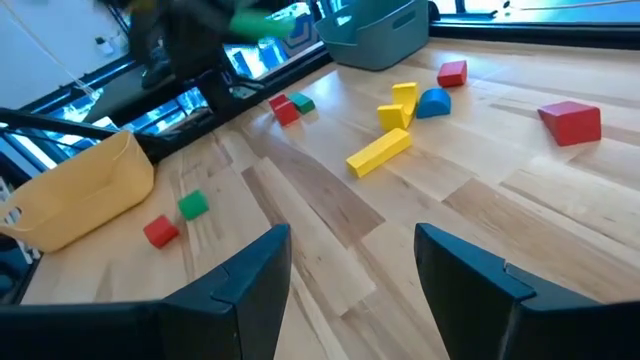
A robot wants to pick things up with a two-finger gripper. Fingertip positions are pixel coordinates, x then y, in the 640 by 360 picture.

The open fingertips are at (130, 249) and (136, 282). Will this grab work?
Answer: No

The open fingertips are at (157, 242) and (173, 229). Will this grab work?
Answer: No

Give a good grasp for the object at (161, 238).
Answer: [[146, 250], [183, 220]]

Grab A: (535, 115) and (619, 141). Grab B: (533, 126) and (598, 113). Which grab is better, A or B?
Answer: B

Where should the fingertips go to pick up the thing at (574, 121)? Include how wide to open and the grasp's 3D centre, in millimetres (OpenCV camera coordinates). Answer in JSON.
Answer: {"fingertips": [[523, 130], [627, 119]], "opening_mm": 72, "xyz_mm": [212, -48, 280]}

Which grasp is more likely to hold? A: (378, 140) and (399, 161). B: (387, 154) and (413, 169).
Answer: A

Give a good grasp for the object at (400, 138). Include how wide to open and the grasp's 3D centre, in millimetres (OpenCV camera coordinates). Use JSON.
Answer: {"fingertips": [[344, 176], [419, 140]], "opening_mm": 89, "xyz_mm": [60, -24, 350]}

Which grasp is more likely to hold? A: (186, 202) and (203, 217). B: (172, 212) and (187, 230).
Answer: A

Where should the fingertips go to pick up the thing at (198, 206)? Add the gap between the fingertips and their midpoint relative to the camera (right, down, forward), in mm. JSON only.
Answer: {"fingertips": [[177, 216], [211, 193]], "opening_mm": 51, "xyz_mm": [-170, 31, 420]}

